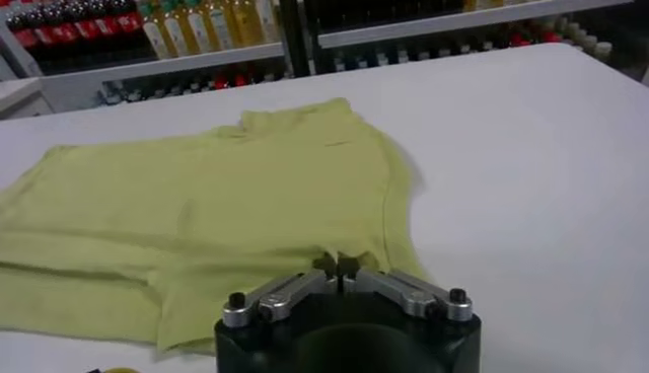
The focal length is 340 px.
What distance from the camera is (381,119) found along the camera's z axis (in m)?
0.446

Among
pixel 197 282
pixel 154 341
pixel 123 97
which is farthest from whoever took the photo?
pixel 123 97

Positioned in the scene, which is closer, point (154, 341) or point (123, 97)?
point (154, 341)

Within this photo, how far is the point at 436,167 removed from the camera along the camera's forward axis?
355mm

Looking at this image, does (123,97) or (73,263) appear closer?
(73,263)

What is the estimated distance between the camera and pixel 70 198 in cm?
41.1

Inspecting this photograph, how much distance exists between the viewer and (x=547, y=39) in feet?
3.427

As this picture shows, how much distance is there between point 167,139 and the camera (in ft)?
1.606

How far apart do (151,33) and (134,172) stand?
31.73 inches

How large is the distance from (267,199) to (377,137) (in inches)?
6.06

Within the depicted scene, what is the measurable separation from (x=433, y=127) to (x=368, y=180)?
0.412 ft

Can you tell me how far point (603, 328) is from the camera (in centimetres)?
21.1

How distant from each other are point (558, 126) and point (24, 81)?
1195 millimetres

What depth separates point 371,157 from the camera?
38.1 cm

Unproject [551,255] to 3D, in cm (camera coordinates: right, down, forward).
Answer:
(17.1, 5.0, 25.6)

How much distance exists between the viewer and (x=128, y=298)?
11.06 inches

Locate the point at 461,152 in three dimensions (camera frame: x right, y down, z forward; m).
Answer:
(0.147, -0.042, 0.368)

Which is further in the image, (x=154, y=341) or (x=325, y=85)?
(x=325, y=85)

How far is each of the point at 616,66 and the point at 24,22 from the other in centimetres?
183.6

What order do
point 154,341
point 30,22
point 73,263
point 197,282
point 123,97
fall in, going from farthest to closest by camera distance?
point 123,97, point 30,22, point 73,263, point 197,282, point 154,341

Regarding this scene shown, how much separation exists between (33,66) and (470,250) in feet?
4.883

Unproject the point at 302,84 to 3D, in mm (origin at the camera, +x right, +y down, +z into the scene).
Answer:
(-43, -179, 567)

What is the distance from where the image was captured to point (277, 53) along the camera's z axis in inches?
40.77
